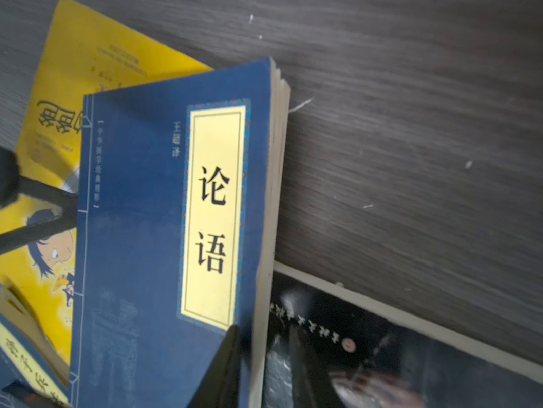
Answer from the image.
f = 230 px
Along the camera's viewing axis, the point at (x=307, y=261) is 120 mm out.
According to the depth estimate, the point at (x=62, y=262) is 160 mm from the camera.
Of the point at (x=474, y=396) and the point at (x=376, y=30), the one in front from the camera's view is the point at (x=474, y=396).
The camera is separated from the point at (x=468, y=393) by 86 mm.
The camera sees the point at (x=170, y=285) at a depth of 112 mm.
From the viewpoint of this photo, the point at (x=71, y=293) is 157 mm away.
